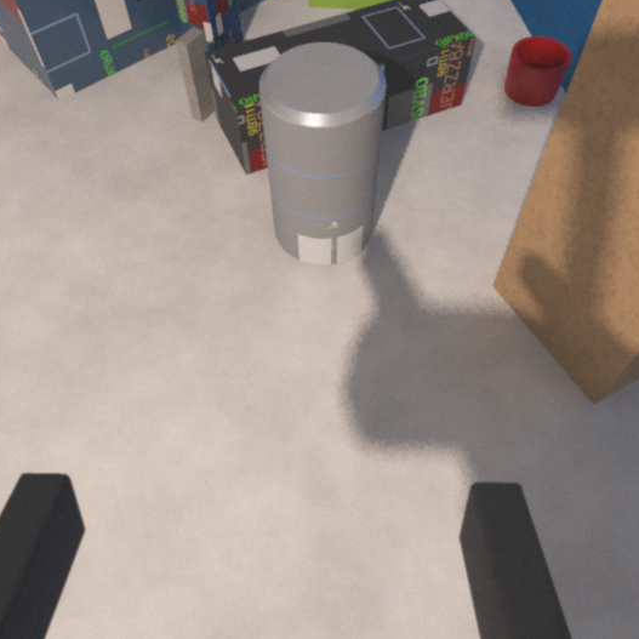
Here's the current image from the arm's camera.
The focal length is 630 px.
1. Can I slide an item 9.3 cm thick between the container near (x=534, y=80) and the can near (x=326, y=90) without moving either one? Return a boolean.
true
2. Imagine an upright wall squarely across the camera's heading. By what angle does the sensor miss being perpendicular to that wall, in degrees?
32
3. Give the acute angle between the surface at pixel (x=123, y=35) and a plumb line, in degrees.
0
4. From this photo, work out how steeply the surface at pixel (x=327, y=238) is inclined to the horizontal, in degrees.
90
